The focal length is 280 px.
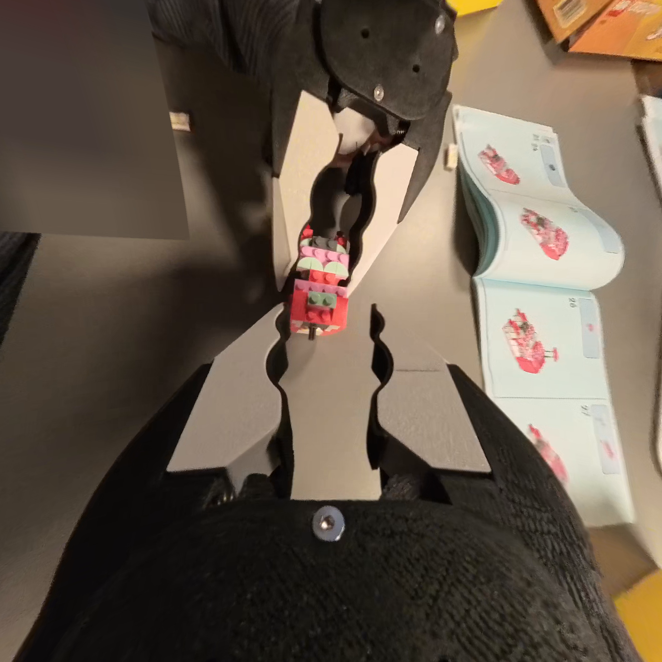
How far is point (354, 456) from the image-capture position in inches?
7.39

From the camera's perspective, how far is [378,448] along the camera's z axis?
0.07 m

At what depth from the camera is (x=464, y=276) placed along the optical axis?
24.0cm

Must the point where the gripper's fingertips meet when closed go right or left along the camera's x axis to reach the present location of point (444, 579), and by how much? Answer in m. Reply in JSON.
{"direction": "right", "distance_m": 0.018}

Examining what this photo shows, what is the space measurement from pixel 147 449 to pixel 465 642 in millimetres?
71

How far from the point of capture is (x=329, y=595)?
0.04 meters

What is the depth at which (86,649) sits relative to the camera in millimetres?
38

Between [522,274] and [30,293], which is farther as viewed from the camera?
[522,274]

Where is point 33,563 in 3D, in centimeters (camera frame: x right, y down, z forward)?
(-15.2, 11.9, 14.2)

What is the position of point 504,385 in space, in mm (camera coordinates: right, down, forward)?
(140, 44, 224)

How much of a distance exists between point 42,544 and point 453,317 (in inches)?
11.46

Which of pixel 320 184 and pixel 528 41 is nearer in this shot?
pixel 320 184

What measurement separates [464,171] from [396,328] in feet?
0.74

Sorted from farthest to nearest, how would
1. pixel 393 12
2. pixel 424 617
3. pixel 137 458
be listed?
pixel 393 12
pixel 137 458
pixel 424 617

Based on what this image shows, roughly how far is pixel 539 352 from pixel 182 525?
0.28 meters

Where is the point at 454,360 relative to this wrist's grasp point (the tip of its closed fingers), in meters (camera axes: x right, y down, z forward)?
(0.099, 0.037, 0.067)

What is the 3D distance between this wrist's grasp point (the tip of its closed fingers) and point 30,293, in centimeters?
18.2

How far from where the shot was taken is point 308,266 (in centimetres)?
16.6

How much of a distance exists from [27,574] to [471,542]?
218mm

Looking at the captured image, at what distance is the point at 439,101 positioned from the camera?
0.15 m

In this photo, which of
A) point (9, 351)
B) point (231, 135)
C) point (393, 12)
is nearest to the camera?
point (393, 12)

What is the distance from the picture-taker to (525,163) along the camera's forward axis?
0.28 metres

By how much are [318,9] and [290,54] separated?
2.2 centimetres

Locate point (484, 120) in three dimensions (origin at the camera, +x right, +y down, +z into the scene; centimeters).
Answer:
(15.9, -21.8, 28.7)

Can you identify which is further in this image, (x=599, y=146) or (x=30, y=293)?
(x=599, y=146)

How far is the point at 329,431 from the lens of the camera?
188 millimetres

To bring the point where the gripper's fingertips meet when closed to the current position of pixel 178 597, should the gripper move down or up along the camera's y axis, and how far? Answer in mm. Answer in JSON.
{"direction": "down", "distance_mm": 54}
